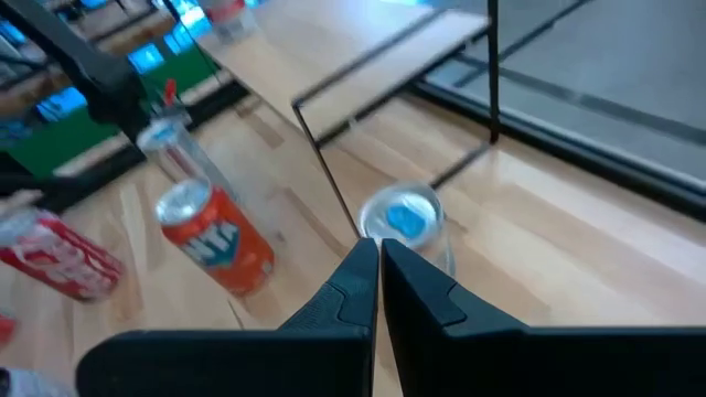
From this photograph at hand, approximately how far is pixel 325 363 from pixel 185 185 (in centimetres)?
33.4

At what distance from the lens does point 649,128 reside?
1.36 meters

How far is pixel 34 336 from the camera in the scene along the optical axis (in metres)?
0.44

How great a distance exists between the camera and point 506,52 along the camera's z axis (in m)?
1.98

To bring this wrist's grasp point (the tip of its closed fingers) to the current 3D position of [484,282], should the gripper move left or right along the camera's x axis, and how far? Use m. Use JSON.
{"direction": "right", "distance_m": 0.105}

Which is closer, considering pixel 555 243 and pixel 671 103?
pixel 555 243

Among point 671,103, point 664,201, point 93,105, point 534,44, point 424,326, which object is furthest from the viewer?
point 534,44

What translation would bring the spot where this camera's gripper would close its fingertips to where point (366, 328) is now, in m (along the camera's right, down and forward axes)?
(-0.008, 0.004, -0.049)

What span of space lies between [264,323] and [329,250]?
0.320 ft

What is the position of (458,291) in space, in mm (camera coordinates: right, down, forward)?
(21, 19, 71)

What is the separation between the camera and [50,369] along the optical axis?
396 millimetres

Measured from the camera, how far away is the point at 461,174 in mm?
402

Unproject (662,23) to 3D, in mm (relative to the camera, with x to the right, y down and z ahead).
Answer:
(1518, -837, 1738)

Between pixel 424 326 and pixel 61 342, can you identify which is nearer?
pixel 424 326

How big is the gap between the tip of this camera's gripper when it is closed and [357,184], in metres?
0.34

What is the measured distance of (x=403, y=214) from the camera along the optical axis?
0.706ft

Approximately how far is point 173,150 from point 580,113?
5.402ft

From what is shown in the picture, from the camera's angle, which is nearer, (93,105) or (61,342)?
(61,342)

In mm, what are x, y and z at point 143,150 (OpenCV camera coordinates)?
(-225, -49, 389)

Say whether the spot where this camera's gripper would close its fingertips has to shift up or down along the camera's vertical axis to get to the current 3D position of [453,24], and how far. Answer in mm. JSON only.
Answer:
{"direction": "up", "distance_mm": 176}

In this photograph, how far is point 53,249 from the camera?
1.272 ft

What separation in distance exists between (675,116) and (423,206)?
168.3 cm

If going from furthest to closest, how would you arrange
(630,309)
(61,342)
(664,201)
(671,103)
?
1. (671,103)
2. (61,342)
3. (664,201)
4. (630,309)

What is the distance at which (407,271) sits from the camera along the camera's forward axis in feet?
0.27

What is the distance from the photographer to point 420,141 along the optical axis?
1.505ft

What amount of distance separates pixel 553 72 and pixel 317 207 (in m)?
1.78

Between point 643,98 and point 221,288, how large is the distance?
178.8 cm
